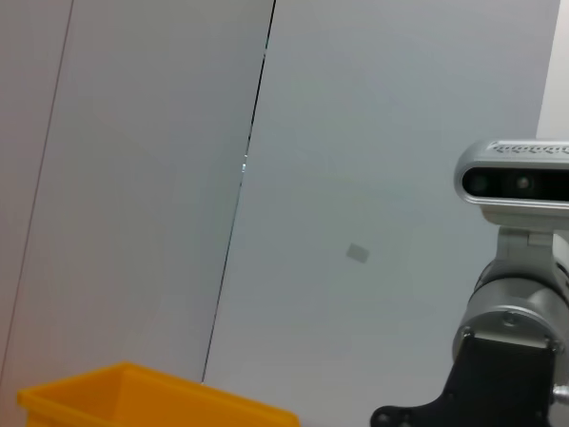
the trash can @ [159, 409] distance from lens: 54.2 centimetres
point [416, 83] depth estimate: 81.1 centimetres
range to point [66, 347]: 57.3 centimetres
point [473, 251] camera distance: 78.2 centimetres
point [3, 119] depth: 45.9 centimetres
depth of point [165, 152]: 67.2 centimetres
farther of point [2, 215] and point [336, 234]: Point [336, 234]
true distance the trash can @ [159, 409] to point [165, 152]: 28.6 centimetres
